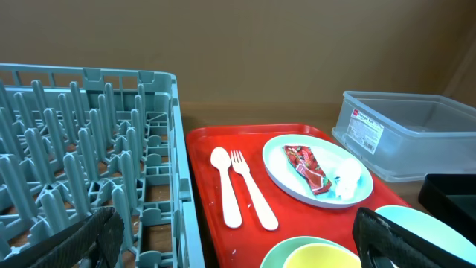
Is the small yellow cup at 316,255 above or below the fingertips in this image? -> below
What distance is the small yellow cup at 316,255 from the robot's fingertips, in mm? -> 129 mm
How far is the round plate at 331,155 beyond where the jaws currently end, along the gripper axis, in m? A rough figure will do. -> 0.33 m
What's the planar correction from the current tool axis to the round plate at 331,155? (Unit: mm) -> 179 mm to the right, 168 mm down
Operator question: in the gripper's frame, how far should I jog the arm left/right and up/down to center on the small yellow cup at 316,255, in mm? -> 63 mm to the right, 97 mm down
